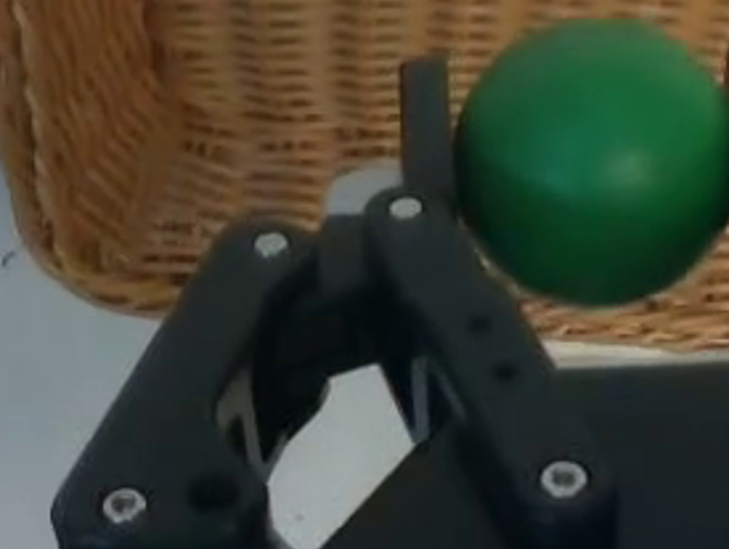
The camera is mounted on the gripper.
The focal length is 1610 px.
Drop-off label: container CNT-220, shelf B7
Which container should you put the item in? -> It should go in container CNT-220.
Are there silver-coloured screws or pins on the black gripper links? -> Yes, there are silver-coloured pins on the black links.
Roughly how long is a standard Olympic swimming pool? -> About 50 metres.
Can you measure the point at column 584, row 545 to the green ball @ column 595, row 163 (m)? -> 0.08 m.
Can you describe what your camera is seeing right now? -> I see black gripper parts with a green ball at the fingers, in front of a woven wicker basket on a pale surface.
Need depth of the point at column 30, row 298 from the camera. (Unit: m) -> 0.52 m.
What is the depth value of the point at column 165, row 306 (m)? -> 0.44 m.
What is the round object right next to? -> It is right next to the upright black finger of the gripper.
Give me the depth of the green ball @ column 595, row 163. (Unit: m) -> 0.20 m.
